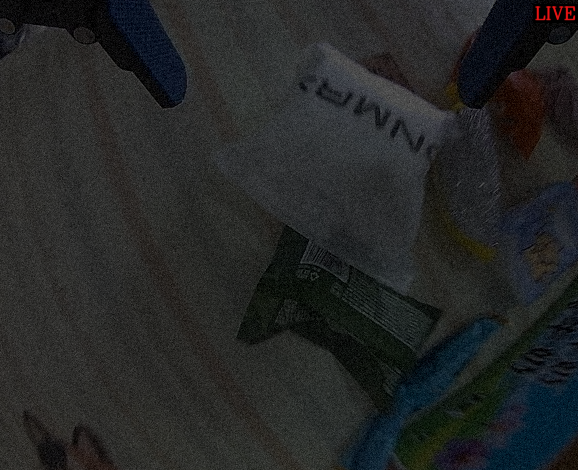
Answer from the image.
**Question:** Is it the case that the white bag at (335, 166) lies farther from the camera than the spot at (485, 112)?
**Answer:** No

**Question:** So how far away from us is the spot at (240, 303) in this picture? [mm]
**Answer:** 222

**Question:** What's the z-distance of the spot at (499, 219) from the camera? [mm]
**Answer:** 216

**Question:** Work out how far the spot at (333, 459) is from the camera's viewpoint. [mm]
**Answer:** 228

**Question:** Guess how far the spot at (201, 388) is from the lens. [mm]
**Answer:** 220

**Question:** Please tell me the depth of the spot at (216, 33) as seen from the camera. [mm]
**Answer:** 219

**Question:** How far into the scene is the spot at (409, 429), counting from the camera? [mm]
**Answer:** 211

